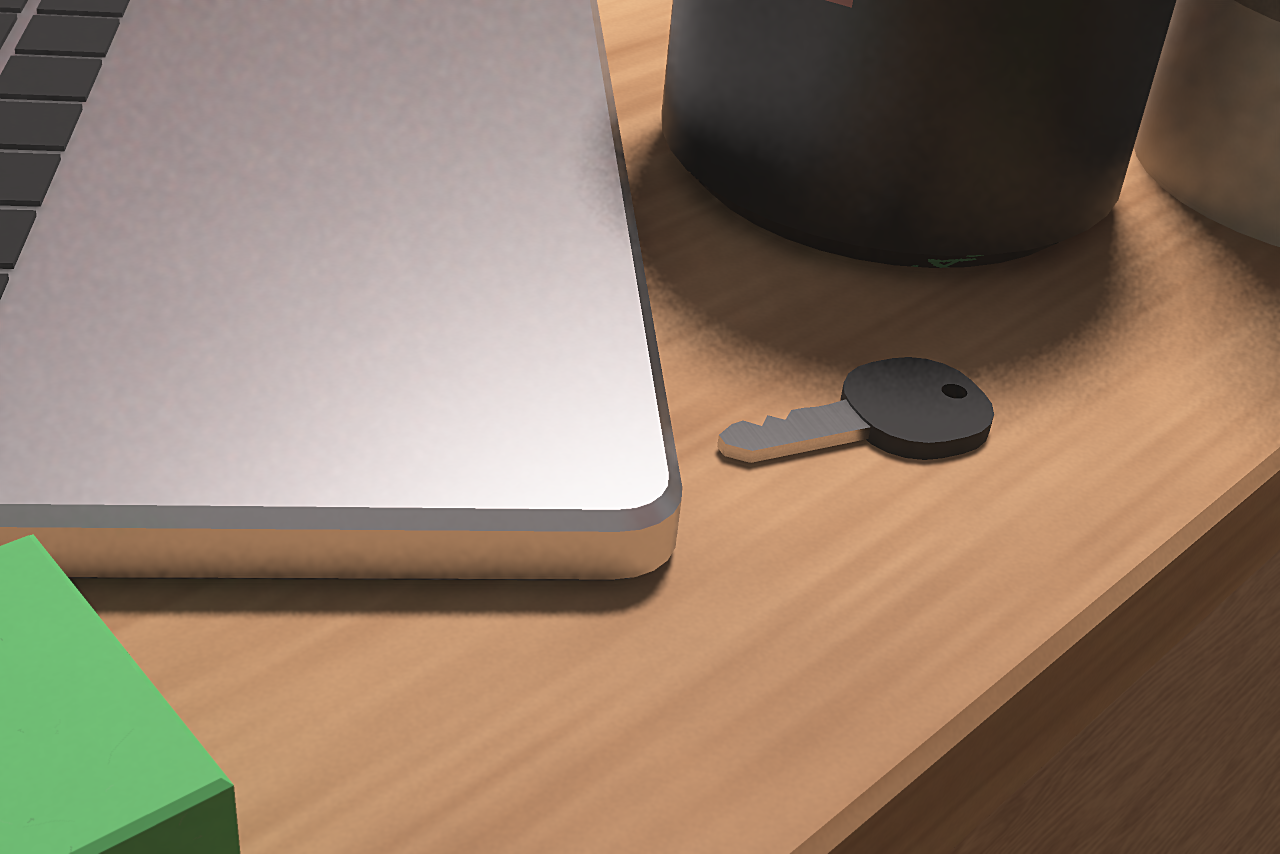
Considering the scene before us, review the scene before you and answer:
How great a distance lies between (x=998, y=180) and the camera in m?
0.270

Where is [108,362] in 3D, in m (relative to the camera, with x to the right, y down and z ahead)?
(-0.073, -0.009, 0.221)

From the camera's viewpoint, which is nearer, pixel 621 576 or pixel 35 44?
pixel 621 576

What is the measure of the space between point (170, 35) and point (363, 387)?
0.405 ft

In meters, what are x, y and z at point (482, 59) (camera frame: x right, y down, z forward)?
(-0.030, -0.071, 0.312)

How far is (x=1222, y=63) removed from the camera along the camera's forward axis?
0.298 m

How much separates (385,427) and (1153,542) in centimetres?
10.8

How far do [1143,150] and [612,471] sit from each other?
0.168m

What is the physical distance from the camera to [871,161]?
26.8cm

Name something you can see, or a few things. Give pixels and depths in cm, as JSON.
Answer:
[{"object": "key", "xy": [878, 414], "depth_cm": 24.1}]

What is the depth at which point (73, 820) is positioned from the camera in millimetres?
139

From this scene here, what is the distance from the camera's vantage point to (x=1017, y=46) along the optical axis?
25.5cm

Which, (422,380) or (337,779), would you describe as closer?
(337,779)

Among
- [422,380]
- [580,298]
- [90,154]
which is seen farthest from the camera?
[90,154]

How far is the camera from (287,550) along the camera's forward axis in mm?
201

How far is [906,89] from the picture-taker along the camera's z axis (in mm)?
260

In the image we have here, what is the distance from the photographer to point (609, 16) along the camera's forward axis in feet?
1.201

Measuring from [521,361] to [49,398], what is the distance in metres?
0.063
